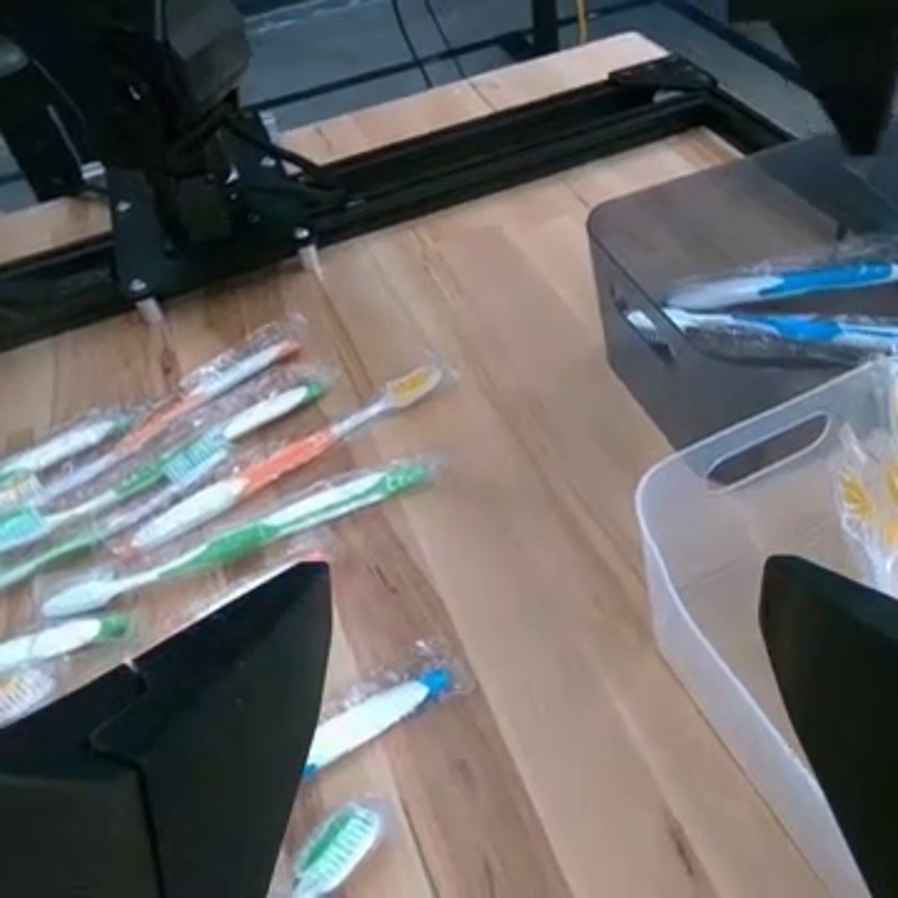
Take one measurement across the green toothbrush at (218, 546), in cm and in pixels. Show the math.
Physical span: about 19.0 cm
Edges: (47, 615), (429, 462)
Span in pixels = sqrt((429 - 47)^2 + (615 - 462)^2) = 412 px
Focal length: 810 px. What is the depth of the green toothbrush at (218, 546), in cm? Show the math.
Depth = focal length * physical span / span in pixels = 810 * 19.0 / 412 = 37.4 cm
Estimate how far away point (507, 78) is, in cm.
69.0
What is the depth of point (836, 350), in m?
0.412
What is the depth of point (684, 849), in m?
0.272
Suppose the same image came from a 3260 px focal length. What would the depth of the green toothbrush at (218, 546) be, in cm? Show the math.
Depth = focal length * physical span / span in pixels = 3260 * 19.0 / 412 = 150.3 cm
